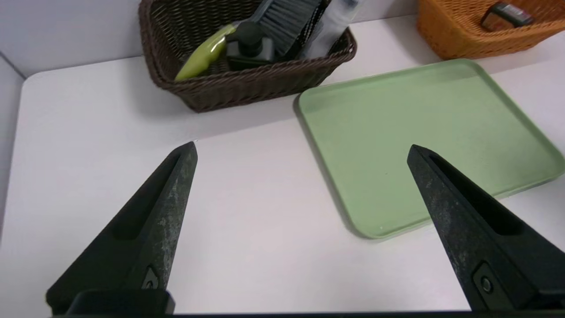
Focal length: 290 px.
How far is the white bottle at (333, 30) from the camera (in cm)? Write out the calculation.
True size ≈ 3.8 cm
Edges: (319, 21), (341, 35)
Size in the image = √((341 − 319)² + (35 − 21)²) = 26 px
Depth = focal length × true size / size in the image = 290 × 3.8 / 26 = 42.4 cm
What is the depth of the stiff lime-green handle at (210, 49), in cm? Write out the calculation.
True size ≈ 10.9 cm
Edges: (180, 80), (234, 26)
Size in the image = √((234 − 180)² + (80 − 26)²) = 76 px
Depth = focal length × true size / size in the image = 290 × 10.9 / 76 = 41.6 cm
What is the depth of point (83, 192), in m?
0.384
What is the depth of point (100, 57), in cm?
50.1
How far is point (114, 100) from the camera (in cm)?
46.6
